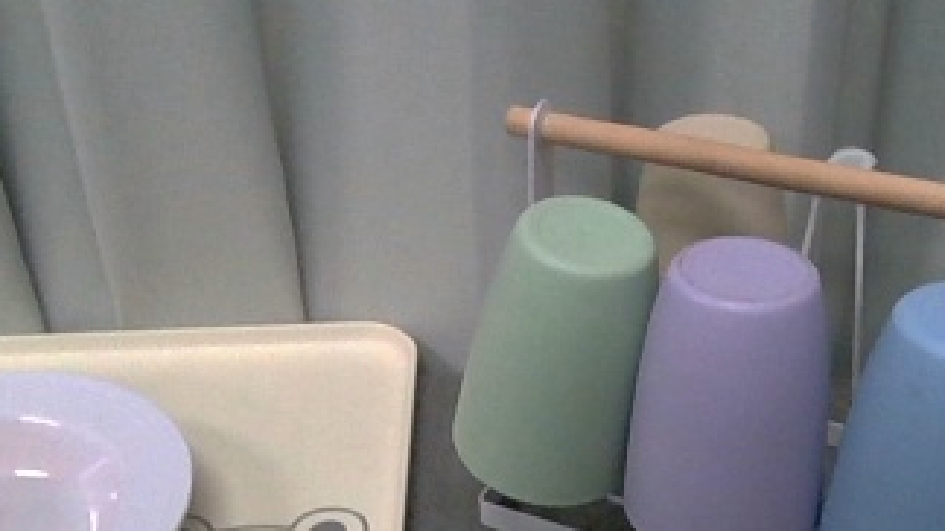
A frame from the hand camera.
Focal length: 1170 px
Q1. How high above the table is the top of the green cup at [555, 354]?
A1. 16.5 cm

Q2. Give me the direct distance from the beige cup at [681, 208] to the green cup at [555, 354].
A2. 10.7 cm

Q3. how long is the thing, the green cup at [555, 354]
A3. 12.4 cm

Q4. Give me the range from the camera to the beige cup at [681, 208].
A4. 49.9 cm

